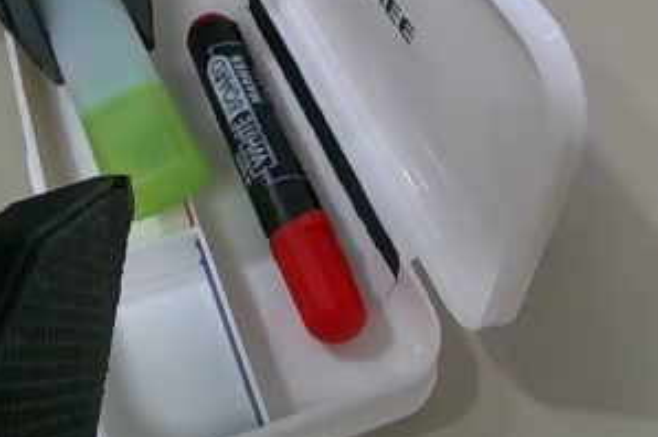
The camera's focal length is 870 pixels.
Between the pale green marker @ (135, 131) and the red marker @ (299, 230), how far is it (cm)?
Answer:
5.5 centimeters
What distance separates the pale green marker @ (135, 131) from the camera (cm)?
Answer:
24.0 centimeters
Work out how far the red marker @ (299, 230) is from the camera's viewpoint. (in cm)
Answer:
22.3 centimeters
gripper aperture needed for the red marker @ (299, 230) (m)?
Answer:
0.016 meters
